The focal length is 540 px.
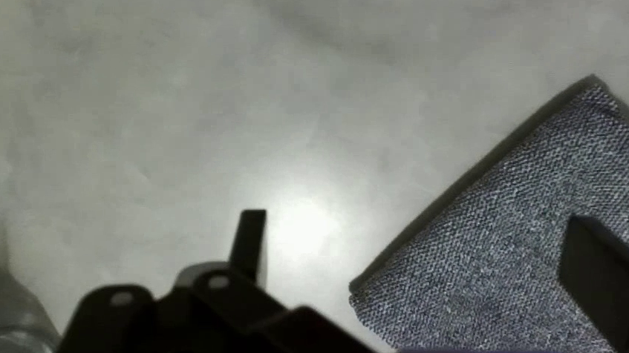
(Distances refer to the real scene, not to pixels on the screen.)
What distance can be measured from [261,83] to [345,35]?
0.073 meters

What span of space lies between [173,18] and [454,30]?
206mm

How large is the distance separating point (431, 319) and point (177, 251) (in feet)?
0.690

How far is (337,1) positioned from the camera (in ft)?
1.294

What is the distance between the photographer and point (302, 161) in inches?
16.73

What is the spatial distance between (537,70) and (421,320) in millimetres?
207

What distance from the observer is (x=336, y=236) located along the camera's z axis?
440 millimetres

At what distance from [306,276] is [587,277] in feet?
1.046

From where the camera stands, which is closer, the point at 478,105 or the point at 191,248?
the point at 478,105

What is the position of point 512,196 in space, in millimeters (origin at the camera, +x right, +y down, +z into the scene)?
(142, 15, 391)

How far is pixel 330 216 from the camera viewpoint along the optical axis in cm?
43.6

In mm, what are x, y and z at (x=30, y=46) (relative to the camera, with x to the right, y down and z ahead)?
(-213, -98, 410)

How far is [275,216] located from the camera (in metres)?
0.437

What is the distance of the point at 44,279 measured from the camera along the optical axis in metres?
0.459

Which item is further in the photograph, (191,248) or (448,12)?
(191,248)

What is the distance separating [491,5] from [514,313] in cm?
23.4

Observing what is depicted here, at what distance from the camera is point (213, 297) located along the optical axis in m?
0.110

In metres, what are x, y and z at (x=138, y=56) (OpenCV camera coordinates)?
(-0.132, -0.090, 0.409)

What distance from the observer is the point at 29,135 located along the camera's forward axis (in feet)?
1.402

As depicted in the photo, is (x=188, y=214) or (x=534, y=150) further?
(x=188, y=214)

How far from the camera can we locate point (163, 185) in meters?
0.434
